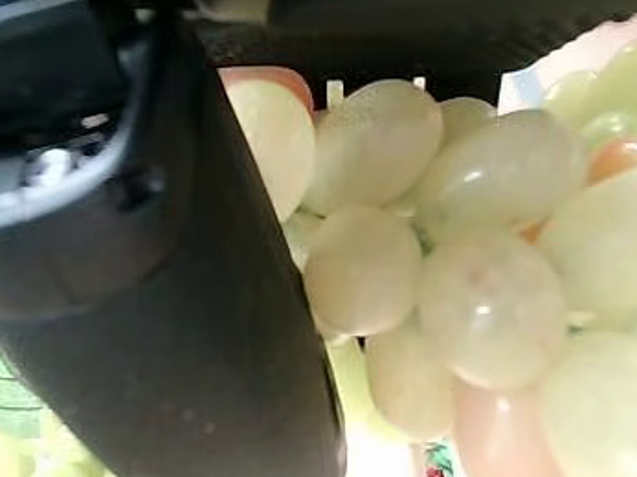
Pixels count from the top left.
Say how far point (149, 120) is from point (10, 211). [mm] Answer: 15 millimeters
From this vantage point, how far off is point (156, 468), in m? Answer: 0.076 meters
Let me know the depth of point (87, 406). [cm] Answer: 6.6 centimeters
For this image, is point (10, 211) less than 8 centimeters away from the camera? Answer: yep
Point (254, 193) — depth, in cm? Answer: 6.4 centimeters
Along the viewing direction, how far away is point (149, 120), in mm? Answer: 51 millimeters
